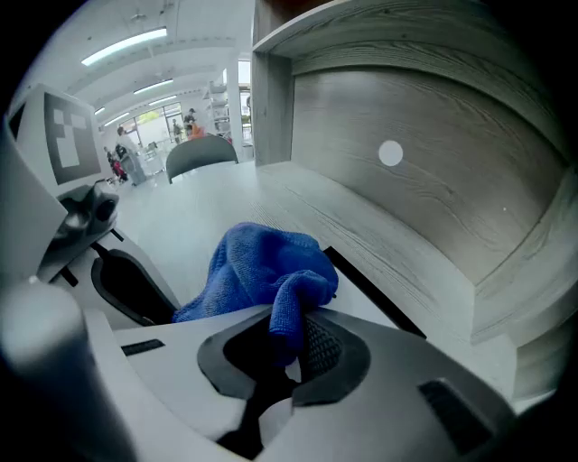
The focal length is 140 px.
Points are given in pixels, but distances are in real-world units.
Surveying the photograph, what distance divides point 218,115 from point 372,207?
446.1cm

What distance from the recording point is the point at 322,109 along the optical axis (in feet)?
0.879

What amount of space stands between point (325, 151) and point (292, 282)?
0.359 m

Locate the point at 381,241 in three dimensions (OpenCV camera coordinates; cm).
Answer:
(15.2, 1.3, 19.8)

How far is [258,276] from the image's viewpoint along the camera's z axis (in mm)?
114

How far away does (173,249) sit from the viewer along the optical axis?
0.567ft

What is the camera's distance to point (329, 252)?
18.1 cm

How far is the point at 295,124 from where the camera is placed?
0.358 m

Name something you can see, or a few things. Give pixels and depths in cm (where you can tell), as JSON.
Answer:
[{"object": "back panel", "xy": [424, 172]}, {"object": "cloth", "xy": [263, 266], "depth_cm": 12.0}]

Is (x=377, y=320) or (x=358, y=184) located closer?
(x=377, y=320)

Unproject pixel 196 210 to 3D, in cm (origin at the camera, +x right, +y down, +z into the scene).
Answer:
(-18.4, -4.5, 23.9)

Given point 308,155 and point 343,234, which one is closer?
point 343,234

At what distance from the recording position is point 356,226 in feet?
0.725

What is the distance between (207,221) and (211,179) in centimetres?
19.9

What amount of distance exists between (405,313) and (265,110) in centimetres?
51.3

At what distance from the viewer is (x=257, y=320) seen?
78mm

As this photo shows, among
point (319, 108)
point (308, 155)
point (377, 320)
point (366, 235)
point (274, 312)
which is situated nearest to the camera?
point (274, 312)

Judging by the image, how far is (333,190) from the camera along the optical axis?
303 millimetres
